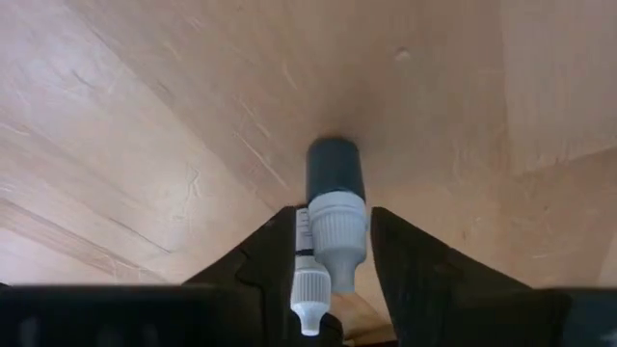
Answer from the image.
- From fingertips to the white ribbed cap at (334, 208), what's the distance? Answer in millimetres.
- 18mm
